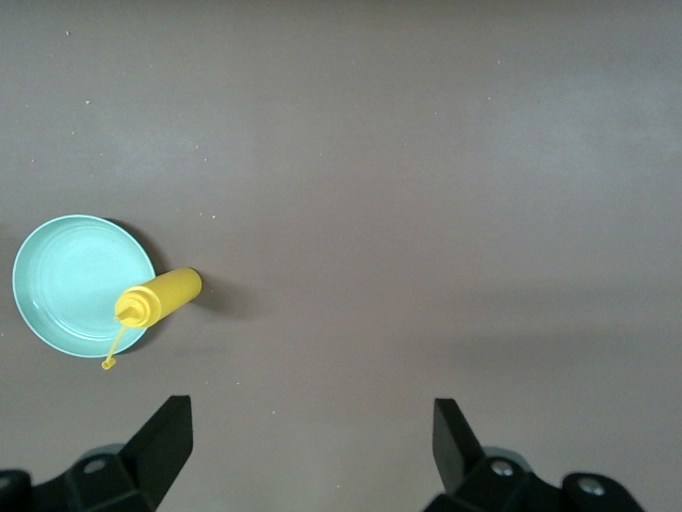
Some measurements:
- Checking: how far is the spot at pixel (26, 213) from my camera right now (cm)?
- About 56.8 cm.
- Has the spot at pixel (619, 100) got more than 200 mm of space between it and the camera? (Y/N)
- Y.
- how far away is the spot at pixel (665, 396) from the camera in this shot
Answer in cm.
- About 58.7 cm.
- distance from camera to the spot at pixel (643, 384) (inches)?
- About 23.0 in.
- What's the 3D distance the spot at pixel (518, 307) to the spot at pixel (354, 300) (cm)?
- About 22.9 cm.
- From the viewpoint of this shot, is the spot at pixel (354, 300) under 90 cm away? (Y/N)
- Y.
